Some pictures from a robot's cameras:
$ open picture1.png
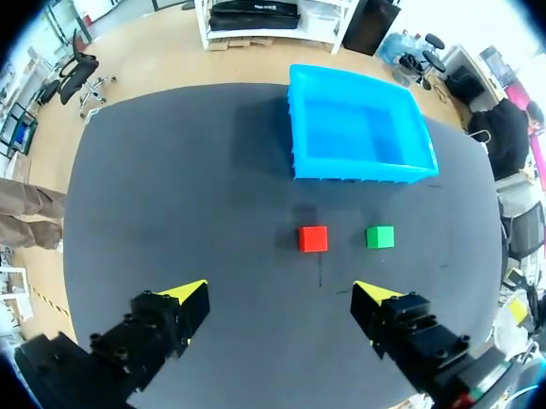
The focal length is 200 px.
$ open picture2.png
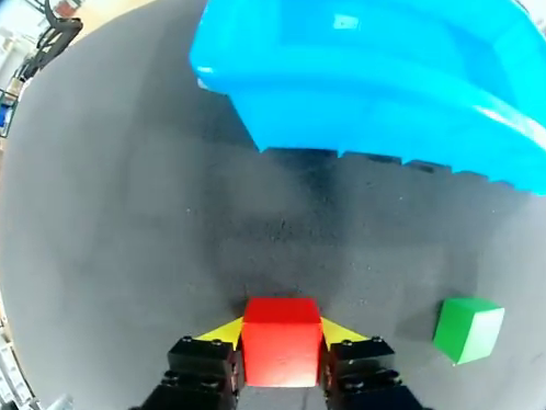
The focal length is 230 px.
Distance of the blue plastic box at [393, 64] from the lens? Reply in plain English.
The distance between the lens and the blue plastic box at [393, 64] is 3.7 cm.

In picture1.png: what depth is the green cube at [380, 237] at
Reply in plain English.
The camera is separated from the green cube at [380, 237] by 23.7 cm.

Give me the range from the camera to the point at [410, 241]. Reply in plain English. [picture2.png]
The range from the camera to the point at [410, 241] is 9.9 cm.

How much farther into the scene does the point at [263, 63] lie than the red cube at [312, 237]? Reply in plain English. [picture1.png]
Depth-wise, the point at [263, 63] exceeds the red cube at [312, 237] by 97.8 cm.

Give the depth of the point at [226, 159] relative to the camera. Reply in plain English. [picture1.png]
The estimated depth of the point at [226, 159] from the camera is 27.6 cm.

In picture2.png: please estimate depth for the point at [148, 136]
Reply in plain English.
From the lens, the point at [148, 136] is about 12.0 cm away.

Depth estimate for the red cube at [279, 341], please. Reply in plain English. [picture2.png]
The distance from the camera to the red cube at [279, 341] comes out to 7.6 cm.

